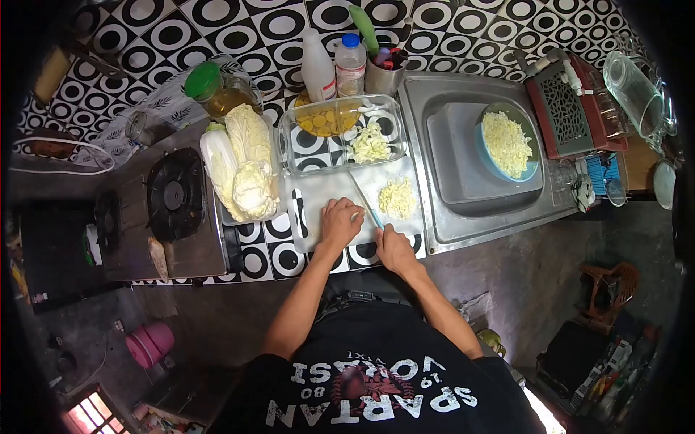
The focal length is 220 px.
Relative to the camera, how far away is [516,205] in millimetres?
594

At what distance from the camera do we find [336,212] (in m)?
0.475

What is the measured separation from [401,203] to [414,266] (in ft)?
0.557

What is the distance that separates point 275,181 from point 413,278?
32.7 centimetres

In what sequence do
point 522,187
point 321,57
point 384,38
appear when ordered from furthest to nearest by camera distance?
point 522,187 > point 384,38 > point 321,57

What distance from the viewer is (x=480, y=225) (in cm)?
53.9

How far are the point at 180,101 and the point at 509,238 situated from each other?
6.415 feet

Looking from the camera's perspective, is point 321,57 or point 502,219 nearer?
point 321,57

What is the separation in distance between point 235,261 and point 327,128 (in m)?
0.416

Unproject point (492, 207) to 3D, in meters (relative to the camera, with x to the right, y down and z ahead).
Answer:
(0.475, -0.035, 0.628)

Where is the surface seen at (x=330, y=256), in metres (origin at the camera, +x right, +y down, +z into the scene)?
(-0.036, 0.077, 0.438)

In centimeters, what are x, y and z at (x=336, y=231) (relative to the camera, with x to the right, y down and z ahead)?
(-2.5, 2.8, 45.7)

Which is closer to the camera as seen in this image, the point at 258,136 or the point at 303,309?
the point at 303,309

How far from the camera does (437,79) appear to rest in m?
0.525

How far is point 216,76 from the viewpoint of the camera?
299 mm

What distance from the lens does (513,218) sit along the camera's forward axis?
1.758 feet

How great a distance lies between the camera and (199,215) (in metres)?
0.424

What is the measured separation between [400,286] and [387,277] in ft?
0.149

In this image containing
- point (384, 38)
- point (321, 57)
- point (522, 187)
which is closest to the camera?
point (321, 57)

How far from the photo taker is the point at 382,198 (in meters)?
0.529

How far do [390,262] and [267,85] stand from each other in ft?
1.797

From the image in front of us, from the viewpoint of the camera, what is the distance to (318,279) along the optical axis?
0.409 meters

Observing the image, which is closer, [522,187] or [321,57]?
[321,57]
